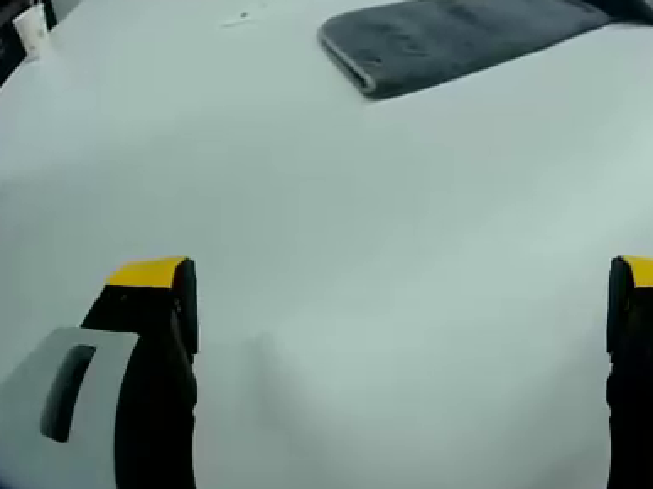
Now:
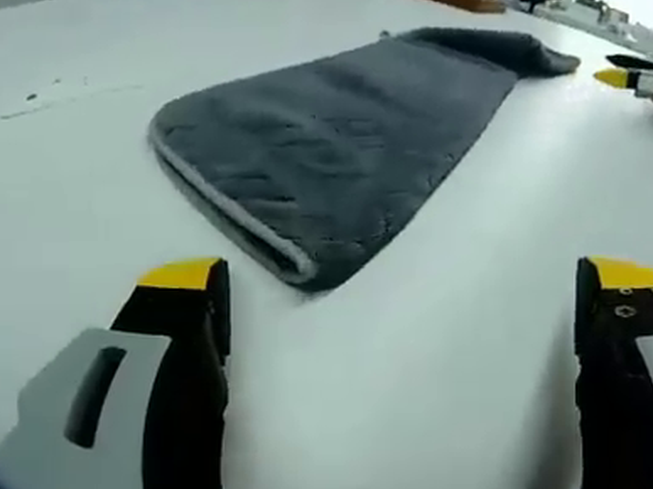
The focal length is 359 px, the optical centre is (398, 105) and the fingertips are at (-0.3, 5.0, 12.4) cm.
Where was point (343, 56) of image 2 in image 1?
out of view
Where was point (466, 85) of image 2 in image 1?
[555, 20]
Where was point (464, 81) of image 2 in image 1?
[556, 18]
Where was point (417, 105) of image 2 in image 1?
[501, 28]
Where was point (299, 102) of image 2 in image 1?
[415, 18]
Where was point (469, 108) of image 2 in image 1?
[543, 35]
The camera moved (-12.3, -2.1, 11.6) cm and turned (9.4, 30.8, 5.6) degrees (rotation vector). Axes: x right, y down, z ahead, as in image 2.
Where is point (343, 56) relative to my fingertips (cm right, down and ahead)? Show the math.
In image 1: out of view, so can't triangulate
Depth ≈ 34.7 cm
Right of the camera = (x − centre x) × depth ÷ focal length = (343 − 398) × 34.7 ÷ 359 = -5.3 cm
Down from the camera = (y − centre y) × depth ÷ focal length = (56 − 105) × 34.7 ÷ 359 = -4.7 cm
From the fingertips = (right, down, depth) − fingertips = (-5.3, -4.7, 34.7) − (-0.3, 5.0, 12.4) = (-5.0, -9.7, 22.3) cm
Is that point where the fingertips would close? no
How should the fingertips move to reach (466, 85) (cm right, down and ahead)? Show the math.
In image 1: (555, 20)
Lens distortion: too large to triangulate
Depth ≈ 34.8 cm
Right of the camera = (x − centre x) × depth ÷ focal length = (466 − 398) × 34.8 ÷ 359 = 6.6 cm
Down from the camera = (y − centre y) × depth ÷ focal length = (85 − 105) × 34.8 ÷ 359 = -1.9 cm
From the fingertips = (right, down, depth) − fingertips = (6.6, -1.9, 34.8) − (-0.3, 5.0, 12.4) = (6.9, -6.9, 22.4) cm
Is that point where the fingertips would close? no
